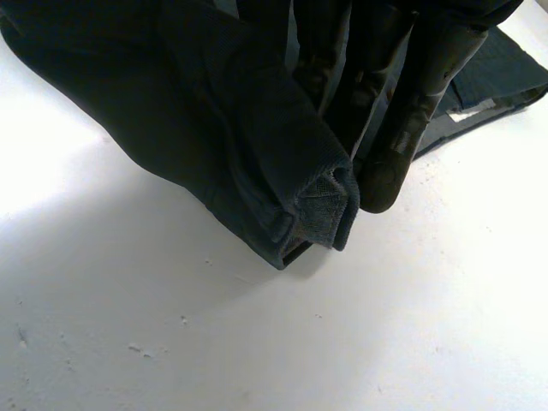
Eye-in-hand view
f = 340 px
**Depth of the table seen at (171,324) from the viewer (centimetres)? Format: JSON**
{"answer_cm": 11.5}

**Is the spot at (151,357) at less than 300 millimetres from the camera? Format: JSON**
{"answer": true}

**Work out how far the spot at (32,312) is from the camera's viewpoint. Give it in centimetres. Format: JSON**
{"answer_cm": 10.3}

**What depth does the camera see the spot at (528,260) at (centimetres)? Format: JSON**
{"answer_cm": 20.7}

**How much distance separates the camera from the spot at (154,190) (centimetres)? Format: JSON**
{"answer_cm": 13.4}

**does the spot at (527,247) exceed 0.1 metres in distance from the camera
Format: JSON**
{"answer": true}

